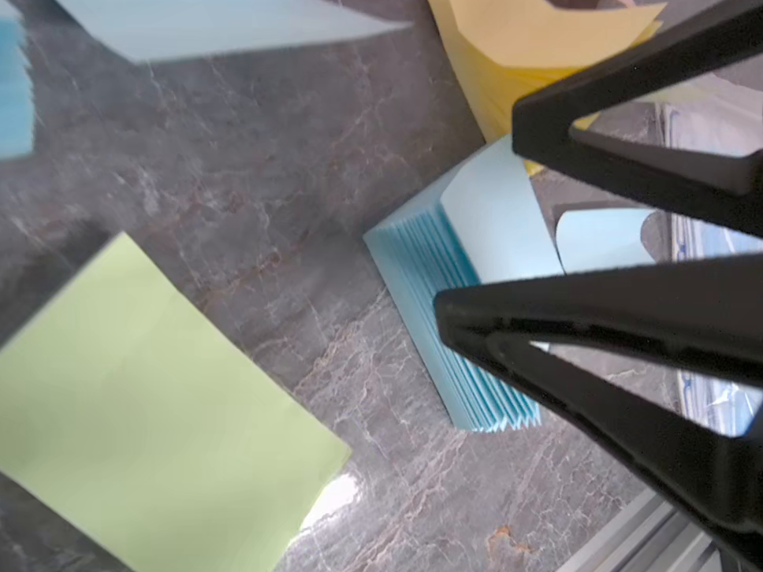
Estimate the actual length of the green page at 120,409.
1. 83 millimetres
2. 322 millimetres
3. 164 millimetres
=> 1.
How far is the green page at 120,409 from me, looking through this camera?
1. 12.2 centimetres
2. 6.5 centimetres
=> 1.
